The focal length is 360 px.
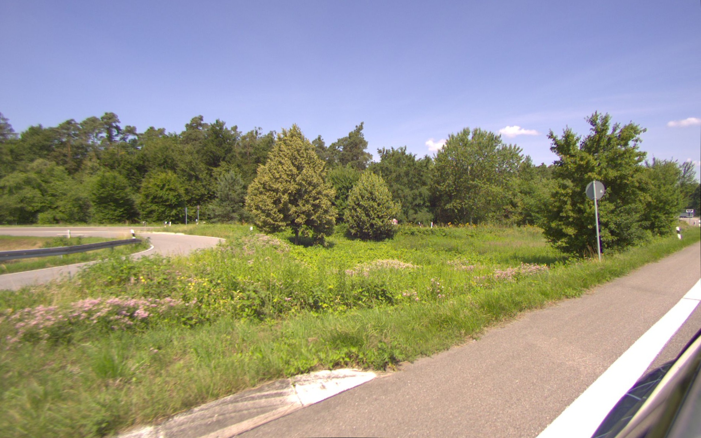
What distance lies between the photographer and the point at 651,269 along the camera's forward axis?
413 inches

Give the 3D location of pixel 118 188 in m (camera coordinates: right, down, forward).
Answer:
(-34.61, -3.93, 55.16)

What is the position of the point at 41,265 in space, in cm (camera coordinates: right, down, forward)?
(-1126, 179, 1340)

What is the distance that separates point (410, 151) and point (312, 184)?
33.7 metres

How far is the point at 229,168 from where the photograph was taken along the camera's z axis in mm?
68257

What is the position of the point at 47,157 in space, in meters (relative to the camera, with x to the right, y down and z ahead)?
(-59.36, -11.04, 72.13)

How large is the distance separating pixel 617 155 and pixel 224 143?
65212mm

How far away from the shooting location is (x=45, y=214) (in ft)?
191

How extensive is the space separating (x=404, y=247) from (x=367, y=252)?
2944mm

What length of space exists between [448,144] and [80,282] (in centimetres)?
5269

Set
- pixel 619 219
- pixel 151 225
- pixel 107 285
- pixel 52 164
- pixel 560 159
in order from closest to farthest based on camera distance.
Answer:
pixel 107 285 → pixel 619 219 → pixel 560 159 → pixel 151 225 → pixel 52 164

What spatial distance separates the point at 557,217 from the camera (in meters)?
18.5

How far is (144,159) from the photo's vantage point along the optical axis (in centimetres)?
6416

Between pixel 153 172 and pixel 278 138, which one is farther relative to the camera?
pixel 153 172

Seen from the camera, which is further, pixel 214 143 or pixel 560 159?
pixel 214 143

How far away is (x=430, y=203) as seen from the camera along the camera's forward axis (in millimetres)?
58428

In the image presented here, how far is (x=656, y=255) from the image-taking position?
1307cm

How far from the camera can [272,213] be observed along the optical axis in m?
26.7

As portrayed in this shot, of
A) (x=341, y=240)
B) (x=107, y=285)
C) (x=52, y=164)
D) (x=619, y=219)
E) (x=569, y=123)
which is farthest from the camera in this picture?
(x=52, y=164)

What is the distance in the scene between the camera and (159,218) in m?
54.3

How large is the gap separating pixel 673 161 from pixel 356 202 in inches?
1026

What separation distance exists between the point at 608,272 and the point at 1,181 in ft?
253
